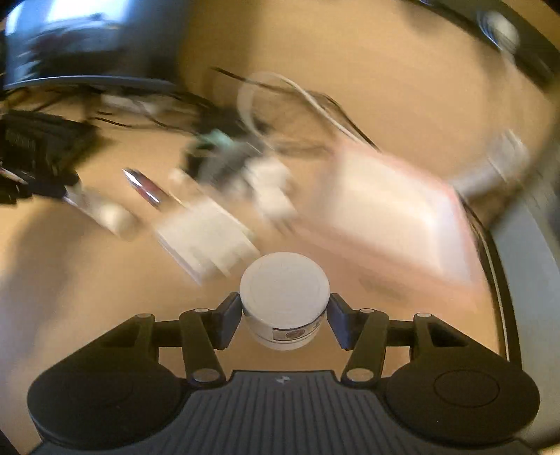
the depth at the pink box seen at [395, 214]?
approx. 34.8 cm

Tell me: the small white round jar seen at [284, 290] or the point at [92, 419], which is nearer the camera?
the point at [92, 419]

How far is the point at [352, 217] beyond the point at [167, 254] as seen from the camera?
approx. 8.2 cm

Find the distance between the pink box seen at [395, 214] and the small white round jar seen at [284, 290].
approx. 28.9 cm

